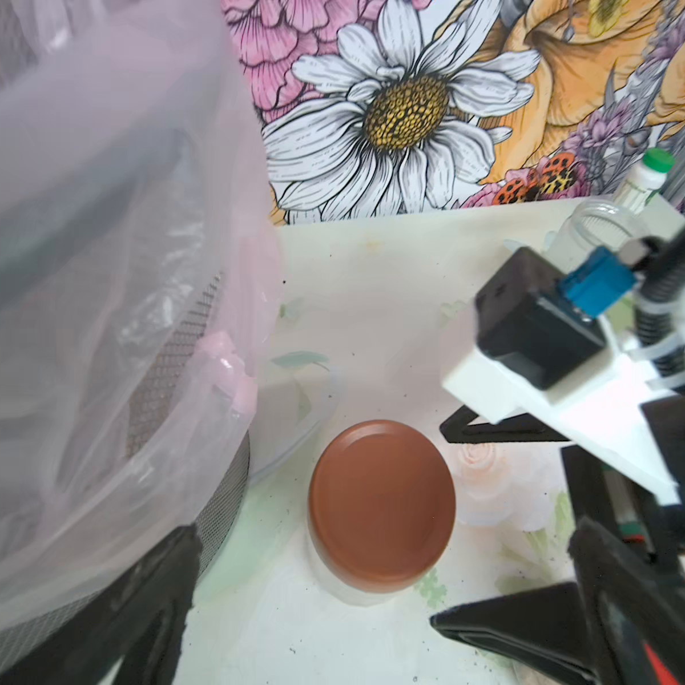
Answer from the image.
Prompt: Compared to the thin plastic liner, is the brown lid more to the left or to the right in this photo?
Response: right

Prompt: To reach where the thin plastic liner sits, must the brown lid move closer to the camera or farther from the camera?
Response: closer

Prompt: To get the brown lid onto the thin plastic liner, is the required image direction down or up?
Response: up

